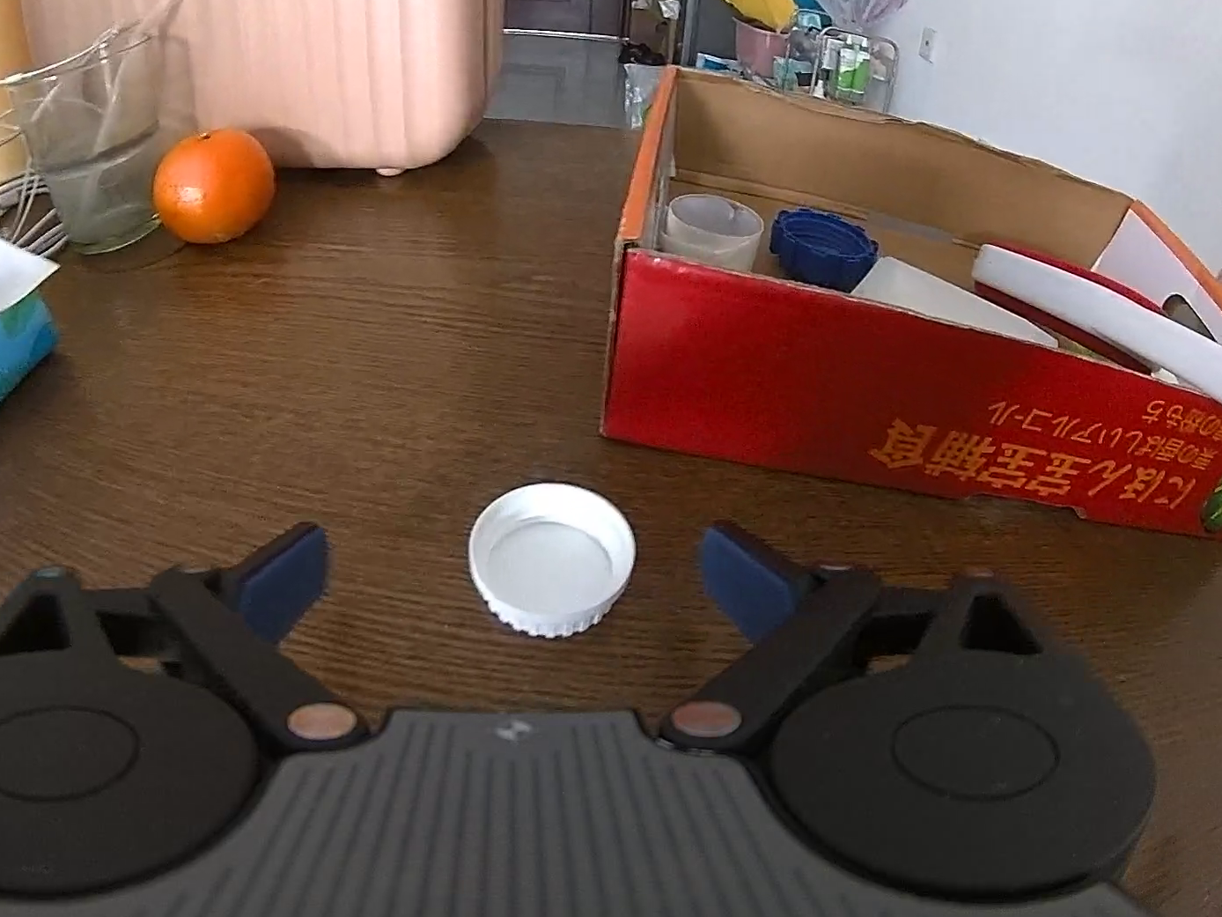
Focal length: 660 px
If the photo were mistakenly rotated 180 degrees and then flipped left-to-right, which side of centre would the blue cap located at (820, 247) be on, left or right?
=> right
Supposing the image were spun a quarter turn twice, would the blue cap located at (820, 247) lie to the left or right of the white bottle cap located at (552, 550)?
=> left
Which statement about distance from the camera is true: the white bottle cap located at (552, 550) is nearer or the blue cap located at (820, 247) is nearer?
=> the white bottle cap is nearer
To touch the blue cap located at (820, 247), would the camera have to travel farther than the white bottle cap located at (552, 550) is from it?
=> yes
